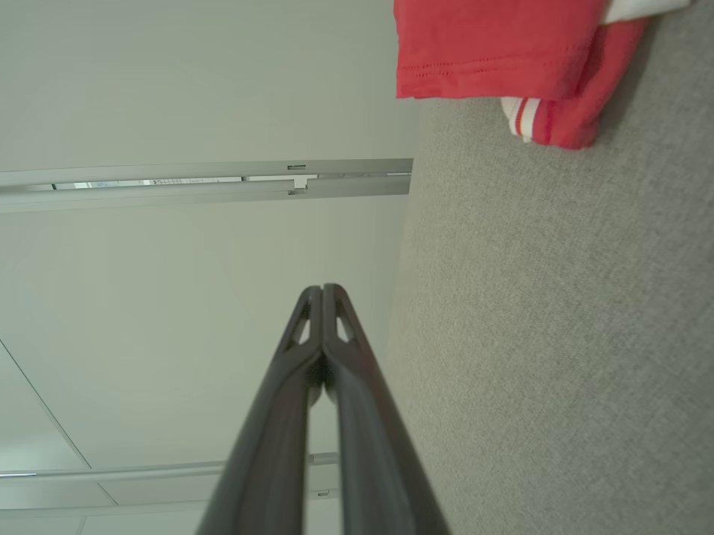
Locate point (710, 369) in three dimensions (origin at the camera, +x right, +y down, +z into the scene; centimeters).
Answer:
(11.3, 3.3, 12.7)

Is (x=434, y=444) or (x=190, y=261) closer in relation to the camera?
(x=434, y=444)

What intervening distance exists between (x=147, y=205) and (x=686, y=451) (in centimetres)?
73.8

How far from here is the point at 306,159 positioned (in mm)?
679

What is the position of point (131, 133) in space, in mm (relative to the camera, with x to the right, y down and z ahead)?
(-389, -233, 592)

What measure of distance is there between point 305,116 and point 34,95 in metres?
0.45

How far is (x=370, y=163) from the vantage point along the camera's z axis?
70.6 centimetres

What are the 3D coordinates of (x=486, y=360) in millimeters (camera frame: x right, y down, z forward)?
(84, 61, 253)

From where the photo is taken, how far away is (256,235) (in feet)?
2.35

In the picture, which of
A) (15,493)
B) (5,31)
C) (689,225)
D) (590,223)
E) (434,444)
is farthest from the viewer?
(15,493)

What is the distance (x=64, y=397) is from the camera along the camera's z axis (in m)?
0.88

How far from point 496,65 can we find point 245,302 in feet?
2.38

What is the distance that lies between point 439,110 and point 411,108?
378mm

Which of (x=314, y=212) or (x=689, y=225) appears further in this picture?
(x=314, y=212)

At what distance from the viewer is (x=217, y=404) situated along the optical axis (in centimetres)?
98.3

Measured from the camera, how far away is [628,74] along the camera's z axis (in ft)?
0.48

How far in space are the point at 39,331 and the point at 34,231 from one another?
274 millimetres

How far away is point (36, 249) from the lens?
0.65 meters

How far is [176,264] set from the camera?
0.72 meters

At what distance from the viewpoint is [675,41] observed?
129 mm

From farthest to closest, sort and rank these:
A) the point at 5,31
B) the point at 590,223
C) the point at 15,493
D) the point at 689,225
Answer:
the point at 15,493
the point at 5,31
the point at 590,223
the point at 689,225

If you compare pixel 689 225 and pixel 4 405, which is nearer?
pixel 689 225

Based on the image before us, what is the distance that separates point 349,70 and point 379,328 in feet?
1.94
